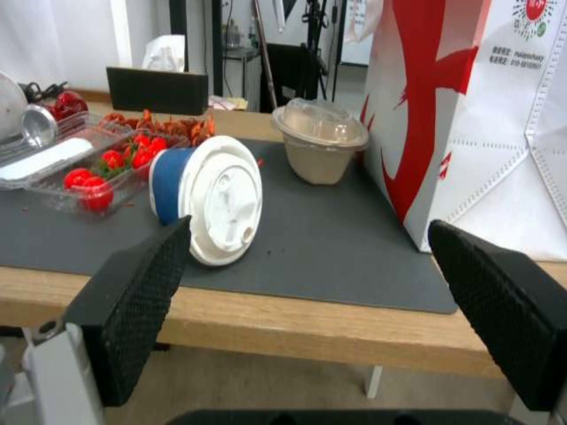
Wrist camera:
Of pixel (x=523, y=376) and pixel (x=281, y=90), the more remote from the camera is pixel (x=281, y=90).
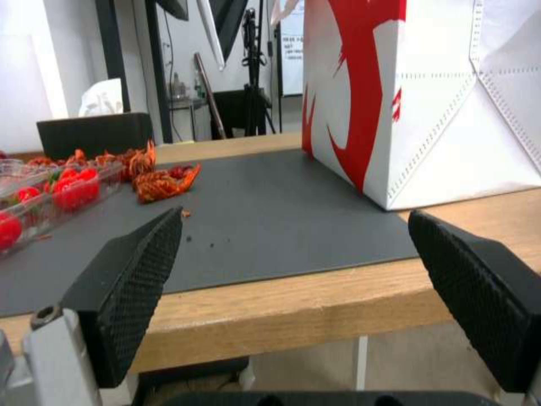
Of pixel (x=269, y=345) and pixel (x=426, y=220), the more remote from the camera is pixel (x=269, y=345).
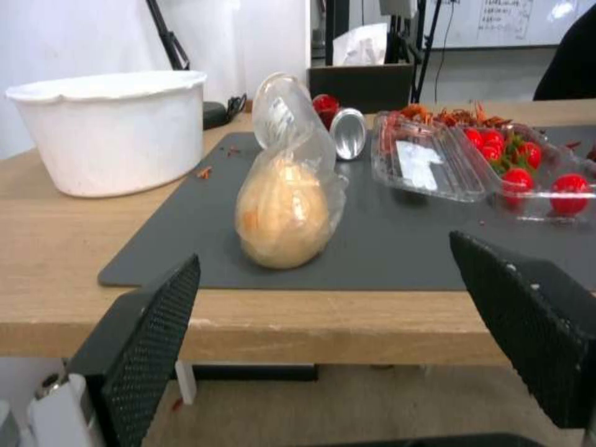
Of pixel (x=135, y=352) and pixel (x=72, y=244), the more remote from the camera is pixel (x=72, y=244).
